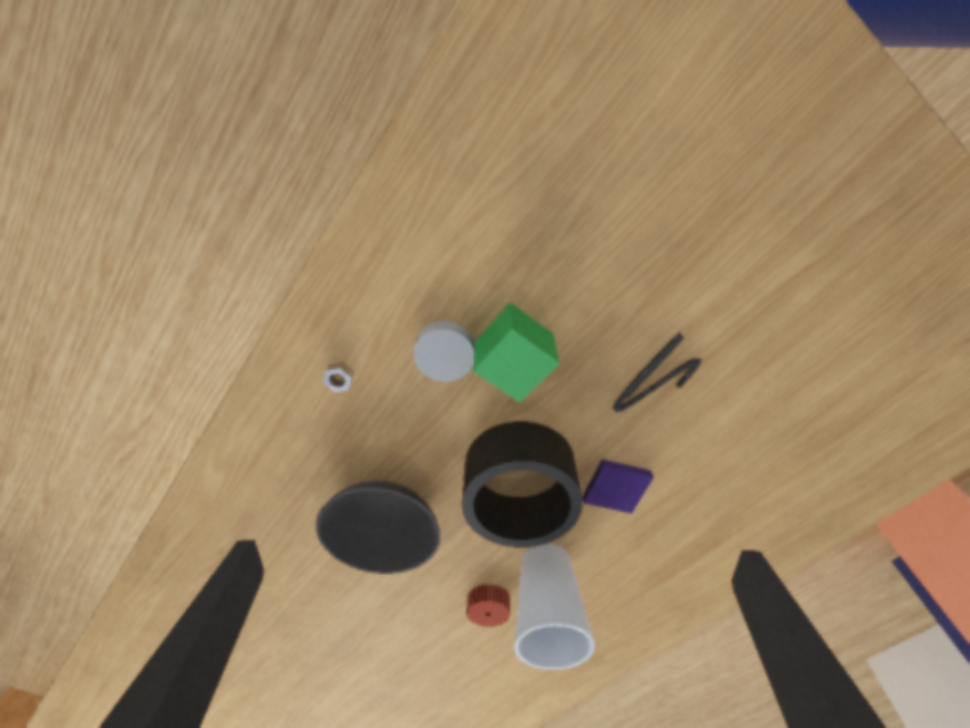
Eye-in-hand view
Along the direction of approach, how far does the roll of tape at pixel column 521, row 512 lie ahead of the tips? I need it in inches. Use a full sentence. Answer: The gripper's remaining advance to be level with the roll of tape at pixel column 521, row 512 is 9.9 in.
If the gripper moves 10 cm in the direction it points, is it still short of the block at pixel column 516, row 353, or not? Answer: Yes.
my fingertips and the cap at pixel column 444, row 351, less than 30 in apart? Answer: Yes.
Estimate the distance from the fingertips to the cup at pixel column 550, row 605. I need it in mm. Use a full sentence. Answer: The gap from the gripper tips to the cup at pixel column 550, row 605 is around 364 mm.
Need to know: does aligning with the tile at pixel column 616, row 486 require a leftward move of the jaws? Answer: No.
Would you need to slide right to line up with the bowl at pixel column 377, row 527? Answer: No.
